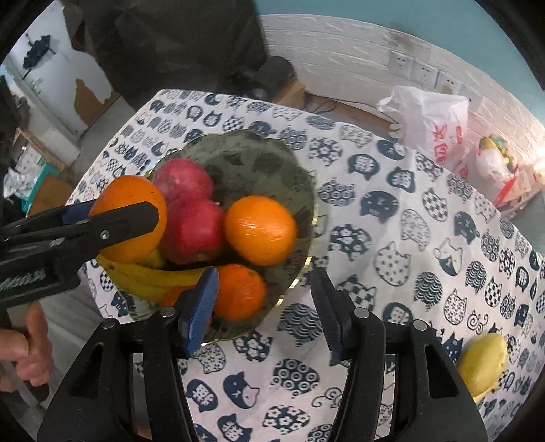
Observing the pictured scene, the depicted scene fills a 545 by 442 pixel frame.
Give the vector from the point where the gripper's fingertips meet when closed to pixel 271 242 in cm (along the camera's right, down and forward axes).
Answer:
(0.5, -1.9, 3.4)

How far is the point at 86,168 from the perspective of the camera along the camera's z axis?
1172mm

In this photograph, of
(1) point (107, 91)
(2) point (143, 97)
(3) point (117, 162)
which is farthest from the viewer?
(1) point (107, 91)

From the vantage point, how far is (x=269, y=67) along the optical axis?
66.1cm

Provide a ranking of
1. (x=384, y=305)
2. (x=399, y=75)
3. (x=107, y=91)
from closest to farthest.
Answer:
1. (x=384, y=305)
2. (x=399, y=75)
3. (x=107, y=91)

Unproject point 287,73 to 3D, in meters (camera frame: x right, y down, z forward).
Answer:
(0.096, -0.596, 0.696)

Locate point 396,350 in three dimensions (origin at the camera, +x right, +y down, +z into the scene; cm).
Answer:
(5.4, 5.3, 6.0)

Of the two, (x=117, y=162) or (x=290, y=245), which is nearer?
(x=290, y=245)

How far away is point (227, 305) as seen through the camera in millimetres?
148

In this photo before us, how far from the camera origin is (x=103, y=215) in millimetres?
85

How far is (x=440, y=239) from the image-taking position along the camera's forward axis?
164 millimetres

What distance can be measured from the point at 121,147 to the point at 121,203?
0.394 meters

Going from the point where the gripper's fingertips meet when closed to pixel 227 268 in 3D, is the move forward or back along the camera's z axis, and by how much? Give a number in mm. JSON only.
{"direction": "forward", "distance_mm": 32}

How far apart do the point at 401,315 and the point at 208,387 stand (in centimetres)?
20.1

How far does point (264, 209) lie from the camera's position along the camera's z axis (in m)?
0.168

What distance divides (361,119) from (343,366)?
2.802 feet

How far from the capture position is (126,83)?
533 millimetres

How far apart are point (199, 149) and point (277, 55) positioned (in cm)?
76.1

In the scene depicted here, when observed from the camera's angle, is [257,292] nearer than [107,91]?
Yes

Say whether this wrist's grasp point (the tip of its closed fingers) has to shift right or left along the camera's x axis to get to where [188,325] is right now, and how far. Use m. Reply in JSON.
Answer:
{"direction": "left", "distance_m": 0.030}

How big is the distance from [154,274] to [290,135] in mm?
235

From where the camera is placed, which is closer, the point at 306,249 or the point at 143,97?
the point at 306,249

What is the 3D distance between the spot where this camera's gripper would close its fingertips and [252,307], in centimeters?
3.9

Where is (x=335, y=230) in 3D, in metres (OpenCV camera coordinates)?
(0.071, 0.010, 0.199)

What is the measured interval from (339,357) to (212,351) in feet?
0.535

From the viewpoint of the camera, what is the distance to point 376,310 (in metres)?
0.153

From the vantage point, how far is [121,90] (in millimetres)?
592
